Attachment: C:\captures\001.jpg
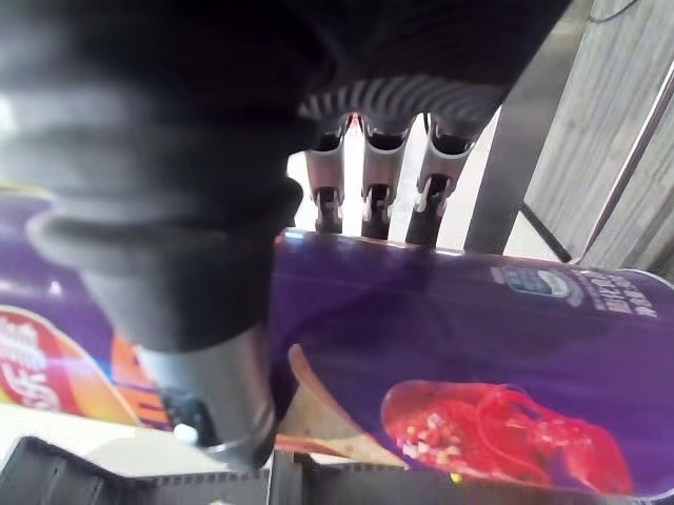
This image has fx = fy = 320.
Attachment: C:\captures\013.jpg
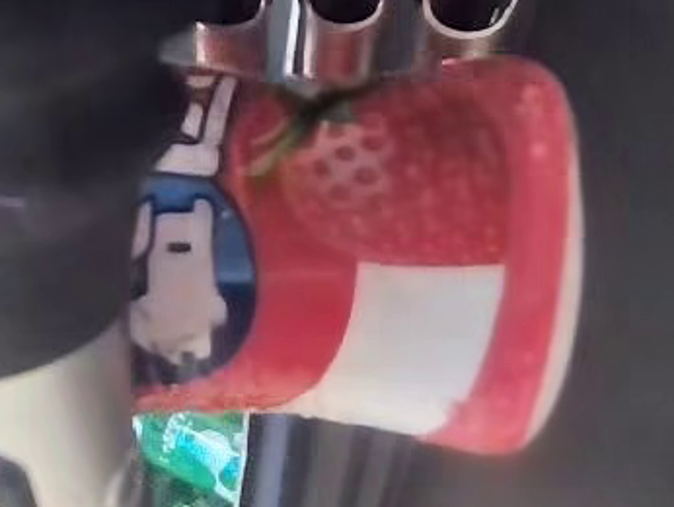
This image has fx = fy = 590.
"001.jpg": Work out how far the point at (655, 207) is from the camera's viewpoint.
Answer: about 767 mm
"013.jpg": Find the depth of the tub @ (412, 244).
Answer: about 84 mm
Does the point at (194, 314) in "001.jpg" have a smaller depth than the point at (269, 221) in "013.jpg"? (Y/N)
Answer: Y
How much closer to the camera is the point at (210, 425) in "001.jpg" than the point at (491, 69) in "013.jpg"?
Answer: 20 mm
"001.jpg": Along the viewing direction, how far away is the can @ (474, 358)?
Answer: about 83 mm
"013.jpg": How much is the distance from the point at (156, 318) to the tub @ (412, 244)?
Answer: about 36 mm
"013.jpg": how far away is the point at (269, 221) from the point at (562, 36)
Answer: about 133 mm
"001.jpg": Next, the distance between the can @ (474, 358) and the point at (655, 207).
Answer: about 1037 mm
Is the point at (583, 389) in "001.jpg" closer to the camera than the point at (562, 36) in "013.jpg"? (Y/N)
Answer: Y
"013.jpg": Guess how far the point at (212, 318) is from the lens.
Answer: about 79 mm
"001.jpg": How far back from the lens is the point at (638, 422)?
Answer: about 80 mm
